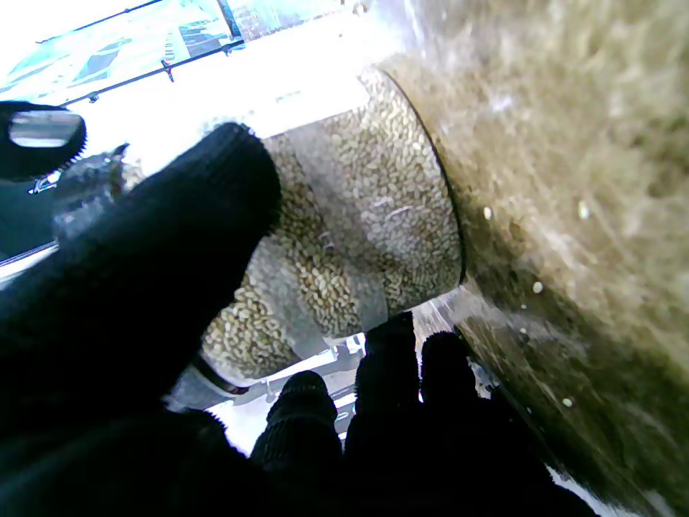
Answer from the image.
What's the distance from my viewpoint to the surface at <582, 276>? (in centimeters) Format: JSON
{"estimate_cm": 7}
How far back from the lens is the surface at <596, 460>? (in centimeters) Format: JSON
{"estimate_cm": 9}
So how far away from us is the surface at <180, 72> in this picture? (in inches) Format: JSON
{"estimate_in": 76}
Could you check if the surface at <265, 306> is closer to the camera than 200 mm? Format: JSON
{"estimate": true}
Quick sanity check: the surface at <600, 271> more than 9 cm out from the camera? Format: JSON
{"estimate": false}
